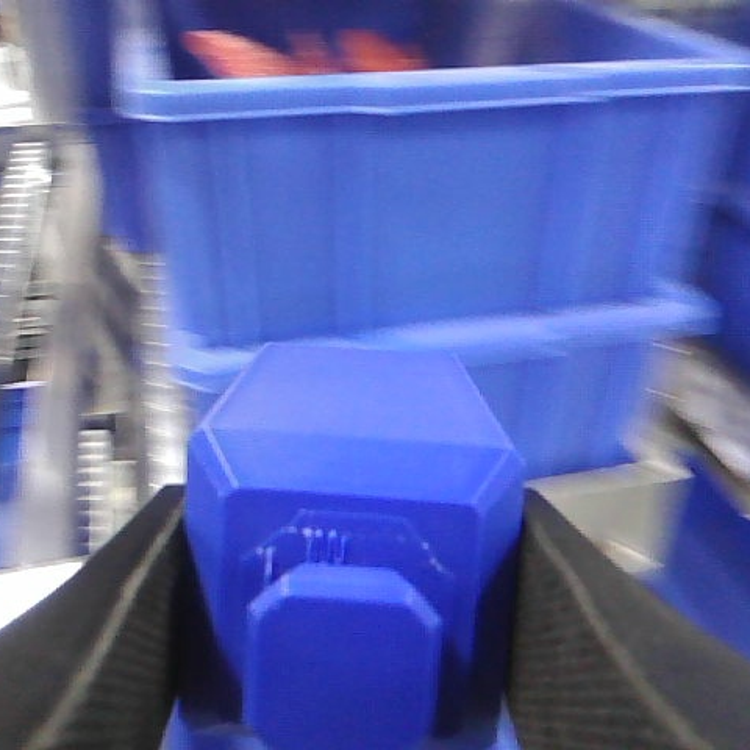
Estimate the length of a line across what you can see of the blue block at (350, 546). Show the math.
True size ≈ 4.2 cm
Opposite edges: (191, 546), (513, 546)
Apparent size = 513 − 191 = 322 px
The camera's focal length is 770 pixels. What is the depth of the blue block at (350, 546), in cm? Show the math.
Depth = focal length × true size / apparent size = 770 × 4.2 / 322 = 10.0 cm
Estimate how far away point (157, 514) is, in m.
0.106
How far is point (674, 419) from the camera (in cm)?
67.6
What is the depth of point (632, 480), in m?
0.602
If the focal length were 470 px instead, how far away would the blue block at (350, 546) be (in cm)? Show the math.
Depth = focal length × true size / apparent size = 470 × 4.2 / 322 = 6.1 cm
